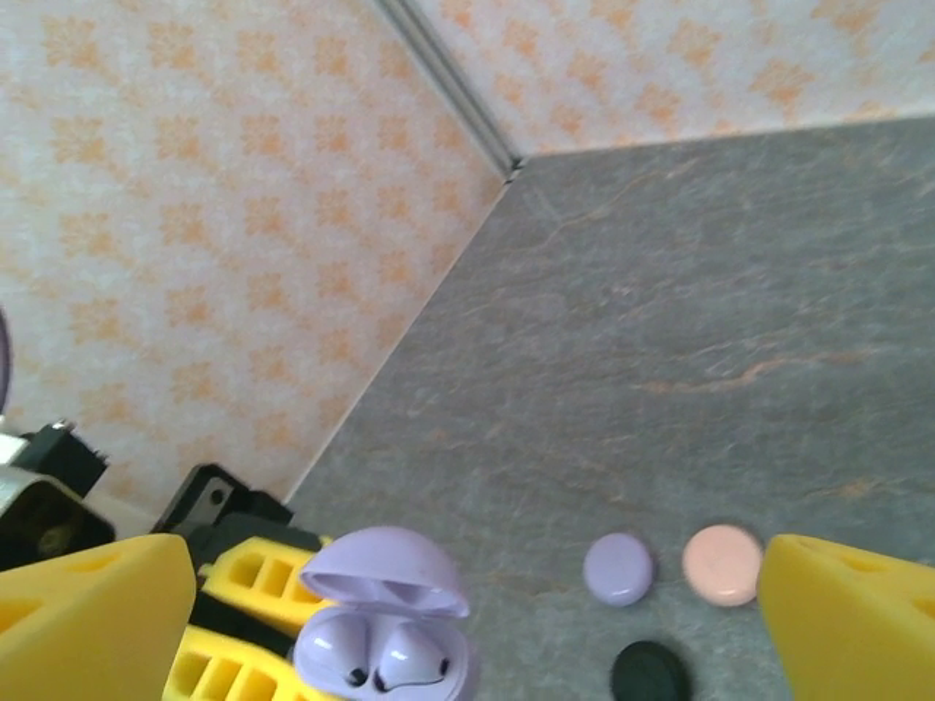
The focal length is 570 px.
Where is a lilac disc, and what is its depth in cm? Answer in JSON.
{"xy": [618, 568], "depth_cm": 39.2}
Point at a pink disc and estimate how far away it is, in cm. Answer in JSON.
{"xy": [722, 562], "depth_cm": 35.5}
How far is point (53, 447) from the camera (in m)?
0.166
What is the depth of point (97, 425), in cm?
63.8
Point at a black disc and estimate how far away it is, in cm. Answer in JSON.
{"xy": [650, 675], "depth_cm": 34.5}
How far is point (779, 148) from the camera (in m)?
0.563
